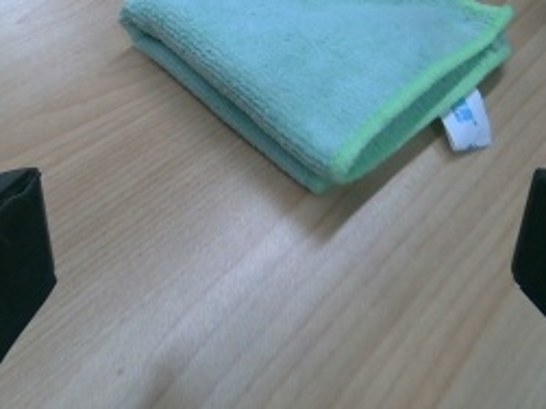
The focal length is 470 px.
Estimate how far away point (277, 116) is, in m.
0.166
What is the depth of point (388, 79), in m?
0.176
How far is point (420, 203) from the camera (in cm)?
17.7
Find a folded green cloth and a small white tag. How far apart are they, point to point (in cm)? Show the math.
Folded green cloth: at (325, 33), depth ≈ 18.7 cm
Small white tag: at (468, 122), depth ≈ 18.6 cm
Difference in the image plane ≈ 6.7 cm
Depth difference = 18.7 - 18.6 = 0.1 cm
Total distance = sqrt(difference in the image plane^2 + depth difference^2) = sqrt(6.7^2 + 0.1^2) = 6.7 cm
